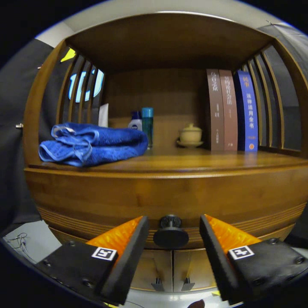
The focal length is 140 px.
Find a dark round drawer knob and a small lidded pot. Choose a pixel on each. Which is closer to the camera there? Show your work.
Dark round drawer knob: at (171, 233), depth ≈ 12.1 cm
Small lidded pot: at (190, 134), depth ≈ 40.4 cm
Comparison: 12.1 < 40.4
Closer: dark round drawer knob
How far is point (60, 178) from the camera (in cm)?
14.4
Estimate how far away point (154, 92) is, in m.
0.460
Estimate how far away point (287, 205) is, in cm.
16.6
